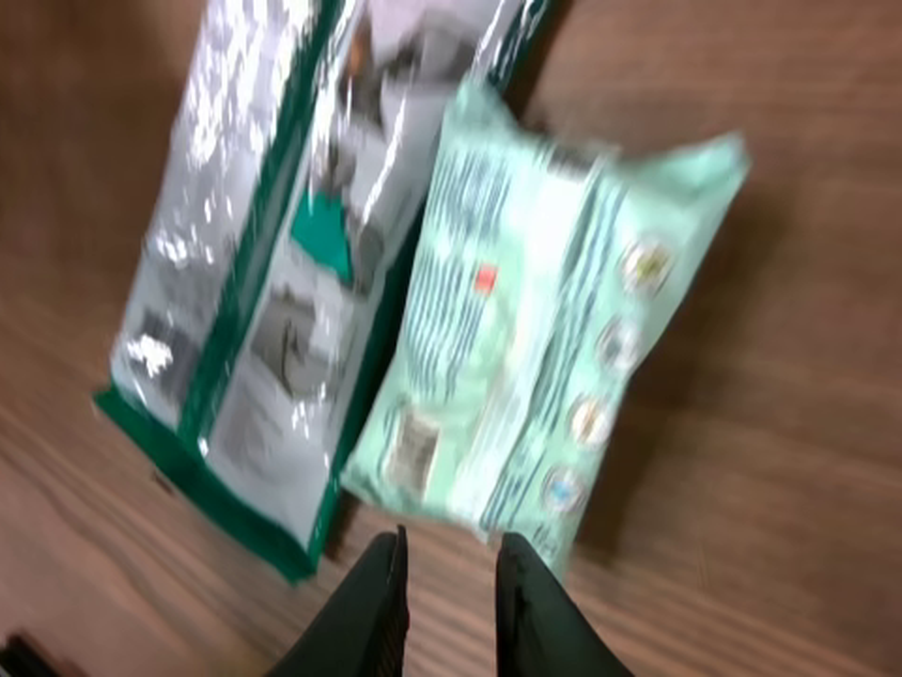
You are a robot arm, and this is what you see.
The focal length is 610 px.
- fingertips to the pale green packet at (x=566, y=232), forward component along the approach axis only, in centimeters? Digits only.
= 7
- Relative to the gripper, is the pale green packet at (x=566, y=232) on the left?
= Nope.
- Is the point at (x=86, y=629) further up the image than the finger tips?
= Nope.
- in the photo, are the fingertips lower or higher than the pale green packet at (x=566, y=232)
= Lower.
